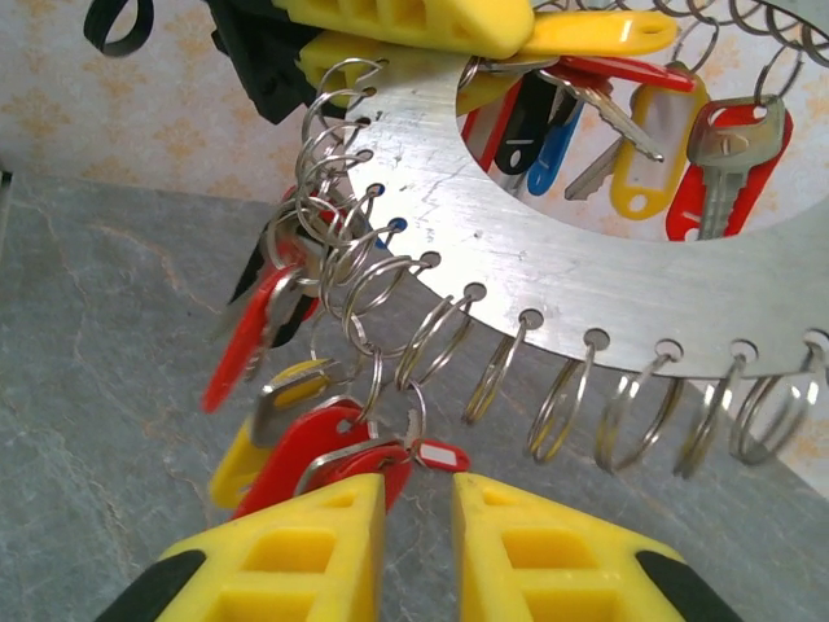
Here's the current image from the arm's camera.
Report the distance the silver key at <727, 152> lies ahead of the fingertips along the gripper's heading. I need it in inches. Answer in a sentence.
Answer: The approach depth from the fingertips to the silver key at <727, 152> is about 3.2 inches.
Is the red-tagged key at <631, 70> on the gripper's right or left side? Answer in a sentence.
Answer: To reach the red-tagged key at <631, 70>, the hand has to go right.
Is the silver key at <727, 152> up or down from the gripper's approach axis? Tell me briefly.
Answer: Go up.
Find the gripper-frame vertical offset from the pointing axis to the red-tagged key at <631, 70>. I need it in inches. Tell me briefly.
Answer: You'd move 2.8 inches up.
